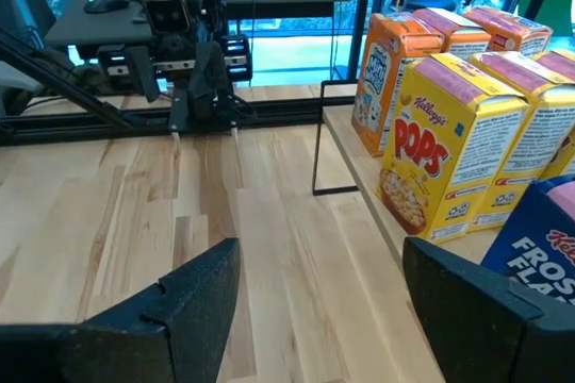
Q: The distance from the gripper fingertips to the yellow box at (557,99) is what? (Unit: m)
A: 0.192
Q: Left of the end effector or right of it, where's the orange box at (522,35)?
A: right
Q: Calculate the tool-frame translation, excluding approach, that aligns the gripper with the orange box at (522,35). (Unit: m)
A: right by 0.192; up by 0.079
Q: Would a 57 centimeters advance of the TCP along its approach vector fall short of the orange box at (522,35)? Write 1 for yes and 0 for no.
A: 0
